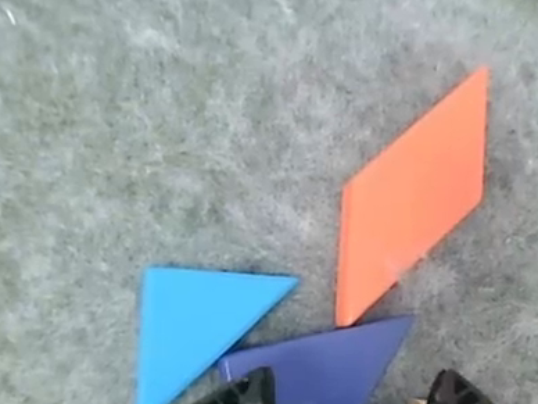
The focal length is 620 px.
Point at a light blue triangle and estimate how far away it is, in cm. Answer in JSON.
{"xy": [185, 336], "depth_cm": 13.7}
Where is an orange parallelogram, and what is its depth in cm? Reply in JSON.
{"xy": [411, 197], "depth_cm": 15.4}
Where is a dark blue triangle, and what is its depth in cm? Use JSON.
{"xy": [309, 399], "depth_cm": 14.3}
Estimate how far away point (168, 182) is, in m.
0.144
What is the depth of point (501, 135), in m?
0.169
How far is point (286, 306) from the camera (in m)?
0.151
